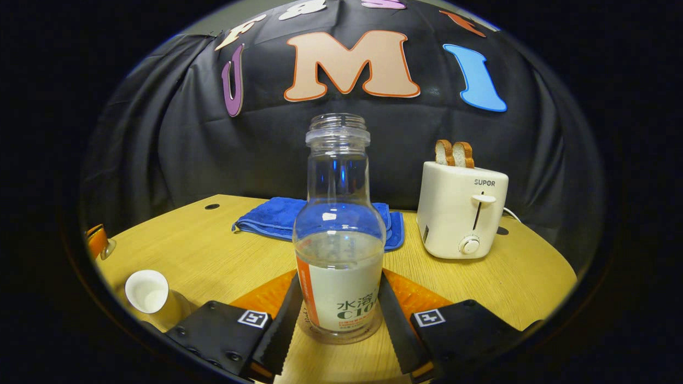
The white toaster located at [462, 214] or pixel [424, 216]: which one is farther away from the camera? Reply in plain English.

Pixel [424, 216], it's more distant.

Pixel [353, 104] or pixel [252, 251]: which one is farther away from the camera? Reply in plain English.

Pixel [353, 104], it's more distant.

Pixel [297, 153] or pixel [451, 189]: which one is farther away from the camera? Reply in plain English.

Pixel [297, 153], it's more distant.

